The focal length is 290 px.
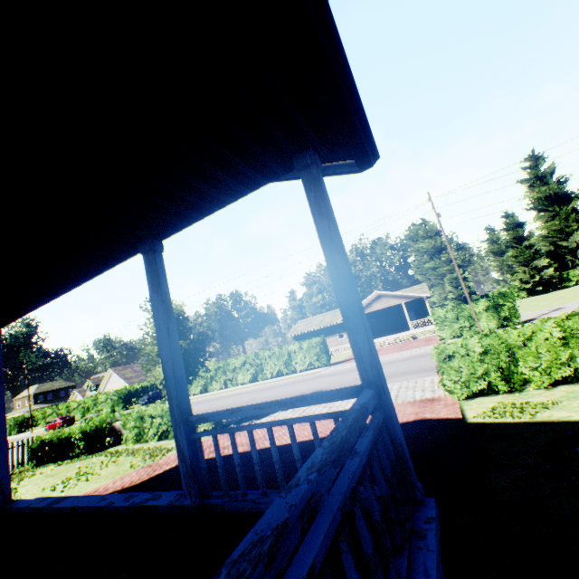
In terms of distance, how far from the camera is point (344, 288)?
2.79 metres

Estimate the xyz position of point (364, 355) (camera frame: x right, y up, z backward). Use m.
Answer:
(0.69, -0.61, -2.67)

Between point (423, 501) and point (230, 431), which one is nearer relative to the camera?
point (423, 501)

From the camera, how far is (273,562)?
85cm

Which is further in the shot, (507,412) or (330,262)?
(507,412)

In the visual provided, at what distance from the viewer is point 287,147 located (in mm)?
2902

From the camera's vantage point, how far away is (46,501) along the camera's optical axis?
5.08 metres

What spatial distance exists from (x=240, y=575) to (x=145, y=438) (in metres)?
17.7

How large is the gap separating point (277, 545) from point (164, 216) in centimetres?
349

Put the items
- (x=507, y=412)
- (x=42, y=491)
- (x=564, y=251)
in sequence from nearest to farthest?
1. (x=507, y=412)
2. (x=42, y=491)
3. (x=564, y=251)

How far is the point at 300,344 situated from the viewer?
30.1 metres

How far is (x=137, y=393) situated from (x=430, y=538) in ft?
200

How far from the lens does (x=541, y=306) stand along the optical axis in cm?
3297

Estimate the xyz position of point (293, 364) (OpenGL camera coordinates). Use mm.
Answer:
(424, -7767, -30125)

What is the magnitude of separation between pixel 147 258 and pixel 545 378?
1169cm

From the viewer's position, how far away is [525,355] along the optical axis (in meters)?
8.57

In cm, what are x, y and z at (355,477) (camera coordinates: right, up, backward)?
(35, -101, -156)

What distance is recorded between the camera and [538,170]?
62.8 meters

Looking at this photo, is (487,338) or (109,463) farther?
(109,463)

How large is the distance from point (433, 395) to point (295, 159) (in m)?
10.5

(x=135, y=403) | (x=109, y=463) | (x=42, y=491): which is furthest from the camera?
(x=135, y=403)

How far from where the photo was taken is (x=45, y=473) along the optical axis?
10633 millimetres

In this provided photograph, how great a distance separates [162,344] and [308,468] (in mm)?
3087
